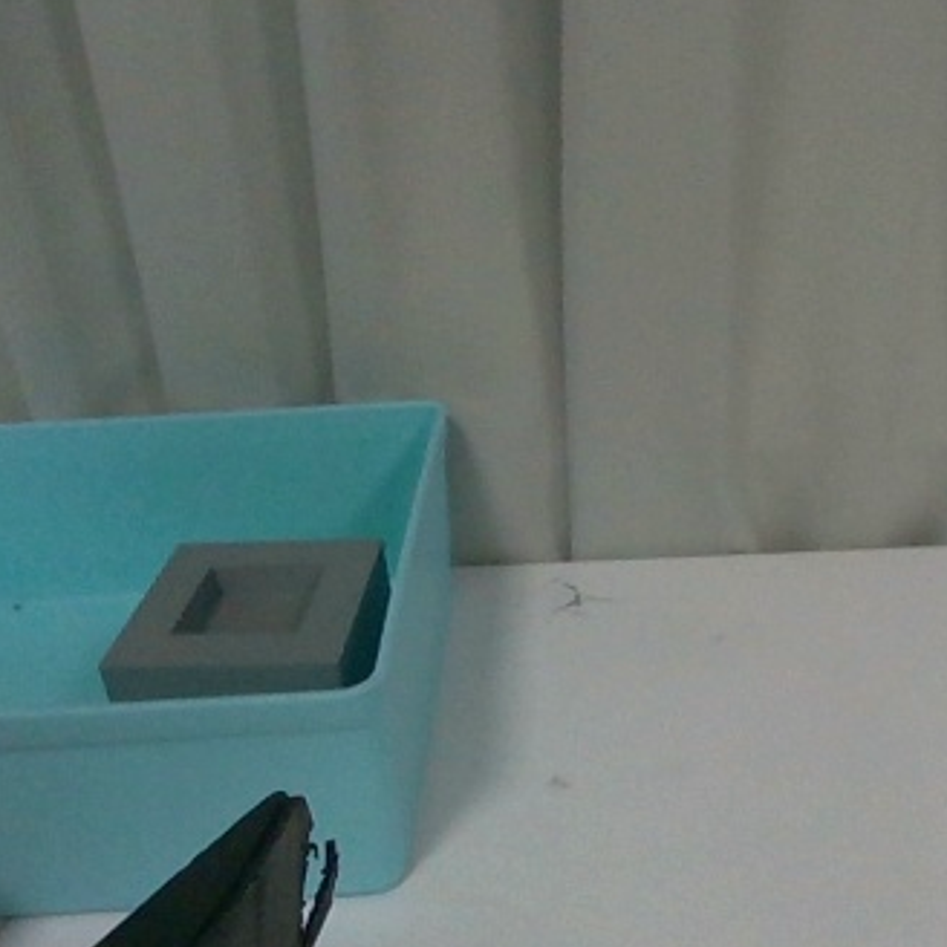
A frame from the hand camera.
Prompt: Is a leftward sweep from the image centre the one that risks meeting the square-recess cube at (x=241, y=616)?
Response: yes

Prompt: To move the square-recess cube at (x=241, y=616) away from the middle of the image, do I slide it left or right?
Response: left

